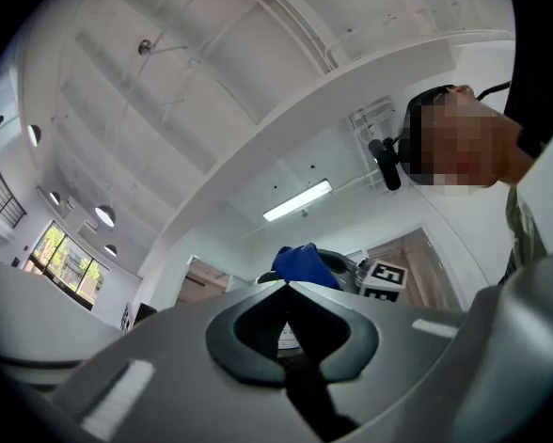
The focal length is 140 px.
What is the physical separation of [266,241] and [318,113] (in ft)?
10.67

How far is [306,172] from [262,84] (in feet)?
5.47

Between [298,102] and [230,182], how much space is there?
0.70m

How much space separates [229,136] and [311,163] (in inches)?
59.29

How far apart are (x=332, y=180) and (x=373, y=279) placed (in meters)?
2.79

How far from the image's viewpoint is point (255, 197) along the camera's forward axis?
125.00 inches

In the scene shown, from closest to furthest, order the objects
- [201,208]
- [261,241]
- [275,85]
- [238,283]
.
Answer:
1. [201,208]
2. [275,85]
3. [238,283]
4. [261,241]

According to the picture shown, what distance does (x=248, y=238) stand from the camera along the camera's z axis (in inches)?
146.52

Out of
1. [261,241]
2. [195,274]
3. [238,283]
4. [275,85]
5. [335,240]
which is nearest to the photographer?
[275,85]

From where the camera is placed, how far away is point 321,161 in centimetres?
238.4

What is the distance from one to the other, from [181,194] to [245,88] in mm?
2556

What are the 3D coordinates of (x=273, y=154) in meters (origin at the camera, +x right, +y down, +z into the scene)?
(-0.024, -0.421, 0.841)

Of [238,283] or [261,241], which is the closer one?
[238,283]

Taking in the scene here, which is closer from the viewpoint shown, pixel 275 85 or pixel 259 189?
pixel 275 85

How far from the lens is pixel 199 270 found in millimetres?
5442

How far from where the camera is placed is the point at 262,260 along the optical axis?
332.1 cm

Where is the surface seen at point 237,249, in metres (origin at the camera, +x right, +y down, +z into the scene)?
(-0.958, 0.695, 3.420)

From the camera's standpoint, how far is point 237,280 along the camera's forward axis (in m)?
2.98

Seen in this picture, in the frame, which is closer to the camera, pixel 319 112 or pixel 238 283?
pixel 319 112

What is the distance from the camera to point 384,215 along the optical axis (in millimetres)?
2088

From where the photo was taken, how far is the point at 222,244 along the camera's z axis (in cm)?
319.7

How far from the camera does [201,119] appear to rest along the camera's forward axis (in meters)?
1.87

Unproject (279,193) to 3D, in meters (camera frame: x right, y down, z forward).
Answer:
(0.069, -0.616, 3.043)
